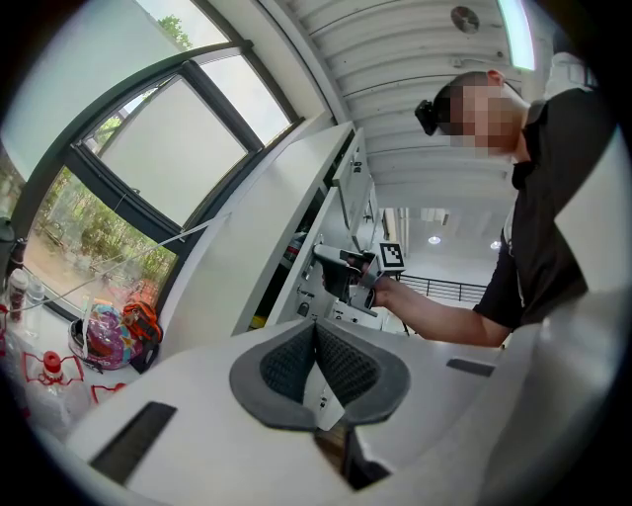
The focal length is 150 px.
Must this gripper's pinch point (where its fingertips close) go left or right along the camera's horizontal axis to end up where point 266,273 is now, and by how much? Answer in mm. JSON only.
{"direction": "left", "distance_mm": 106}

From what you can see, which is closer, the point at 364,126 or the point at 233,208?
the point at 233,208

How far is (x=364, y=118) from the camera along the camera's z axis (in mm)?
1268

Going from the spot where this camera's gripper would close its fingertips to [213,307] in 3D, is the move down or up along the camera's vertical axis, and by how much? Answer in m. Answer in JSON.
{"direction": "down", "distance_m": 0.084}

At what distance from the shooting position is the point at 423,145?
1.25 meters

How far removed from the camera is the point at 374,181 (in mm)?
1969

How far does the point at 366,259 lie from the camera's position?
0.922 ft

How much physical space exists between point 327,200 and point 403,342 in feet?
1.14

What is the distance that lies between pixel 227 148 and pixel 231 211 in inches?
25.21

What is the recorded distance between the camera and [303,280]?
11.62 inches

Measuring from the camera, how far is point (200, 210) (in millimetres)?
716

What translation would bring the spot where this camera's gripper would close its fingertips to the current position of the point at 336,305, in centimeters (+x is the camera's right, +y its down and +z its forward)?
(7.2, 15.5, 42.4)

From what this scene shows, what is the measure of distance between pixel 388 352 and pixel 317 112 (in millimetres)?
1728

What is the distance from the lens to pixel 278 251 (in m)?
0.31

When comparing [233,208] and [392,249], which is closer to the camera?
[392,249]

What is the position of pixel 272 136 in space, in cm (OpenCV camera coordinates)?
(-36.7, -97.8, 107.4)

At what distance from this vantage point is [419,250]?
5.99 metres

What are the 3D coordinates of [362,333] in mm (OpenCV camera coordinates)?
(30, 52, 83)

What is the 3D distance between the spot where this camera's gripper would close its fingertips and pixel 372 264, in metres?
0.18

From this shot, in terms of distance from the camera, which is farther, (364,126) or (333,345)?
(364,126)

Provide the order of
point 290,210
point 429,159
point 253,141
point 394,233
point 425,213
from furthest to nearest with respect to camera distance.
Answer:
point 394,233 > point 425,213 > point 429,159 > point 253,141 > point 290,210

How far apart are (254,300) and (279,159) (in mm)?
711

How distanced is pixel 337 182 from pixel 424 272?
22.876 ft

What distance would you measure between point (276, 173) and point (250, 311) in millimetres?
541

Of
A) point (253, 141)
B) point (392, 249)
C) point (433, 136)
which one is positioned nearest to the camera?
point (392, 249)

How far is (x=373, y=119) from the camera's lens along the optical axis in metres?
1.24

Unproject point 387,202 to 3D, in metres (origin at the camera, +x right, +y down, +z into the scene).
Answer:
(1.007, -0.669, 1.889)
